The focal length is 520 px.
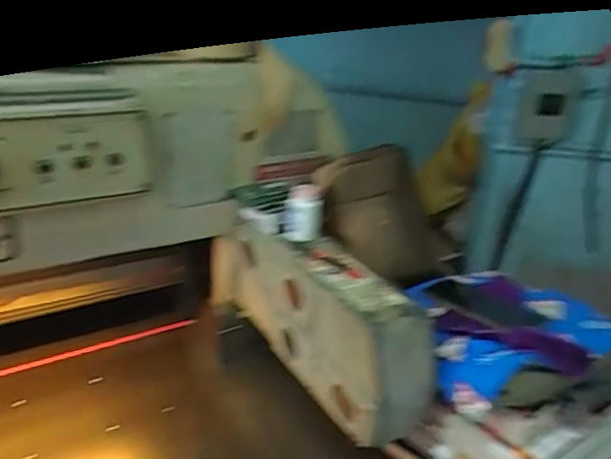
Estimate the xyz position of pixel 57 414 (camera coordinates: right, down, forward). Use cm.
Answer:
(-41.7, 31.2, 88.3)

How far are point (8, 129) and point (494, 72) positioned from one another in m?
1.38

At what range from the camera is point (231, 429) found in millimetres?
840

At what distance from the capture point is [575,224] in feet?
5.43

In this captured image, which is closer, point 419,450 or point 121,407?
point 419,450

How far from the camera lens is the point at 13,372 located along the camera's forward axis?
0.89 m

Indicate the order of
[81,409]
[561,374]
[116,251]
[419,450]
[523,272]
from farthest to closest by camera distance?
1. [523,272]
2. [81,409]
3. [116,251]
4. [419,450]
5. [561,374]

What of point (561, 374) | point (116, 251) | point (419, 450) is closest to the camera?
point (561, 374)

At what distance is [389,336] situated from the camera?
631 mm

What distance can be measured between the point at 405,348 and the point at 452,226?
1254 millimetres

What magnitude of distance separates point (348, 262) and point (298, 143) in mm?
262

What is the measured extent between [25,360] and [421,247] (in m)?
0.84

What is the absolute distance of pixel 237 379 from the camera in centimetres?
89.5

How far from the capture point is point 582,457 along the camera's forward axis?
2.242 feet

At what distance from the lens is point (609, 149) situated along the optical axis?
1.52 m

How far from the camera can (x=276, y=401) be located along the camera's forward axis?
848 millimetres

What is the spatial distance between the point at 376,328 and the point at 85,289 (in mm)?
543

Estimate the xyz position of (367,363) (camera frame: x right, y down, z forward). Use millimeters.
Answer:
(78, 168, 659)

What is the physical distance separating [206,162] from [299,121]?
0.16 m

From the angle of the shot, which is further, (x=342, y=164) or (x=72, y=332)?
(x=72, y=332)

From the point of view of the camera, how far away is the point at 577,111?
1462 mm

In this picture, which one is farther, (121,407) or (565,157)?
(565,157)

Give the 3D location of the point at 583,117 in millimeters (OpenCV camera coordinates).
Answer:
(781, -314, 1473)
